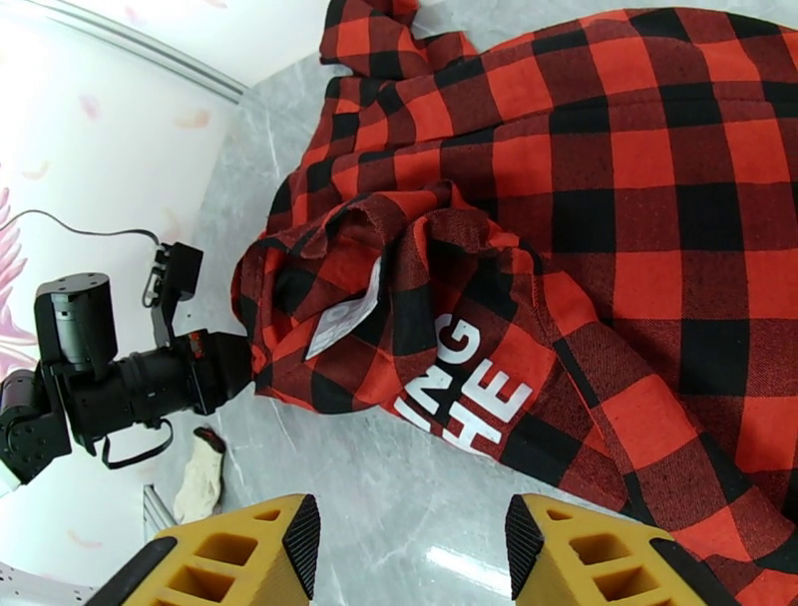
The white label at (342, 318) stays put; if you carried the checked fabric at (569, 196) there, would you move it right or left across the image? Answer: Left.
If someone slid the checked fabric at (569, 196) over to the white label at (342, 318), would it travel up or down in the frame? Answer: Down.
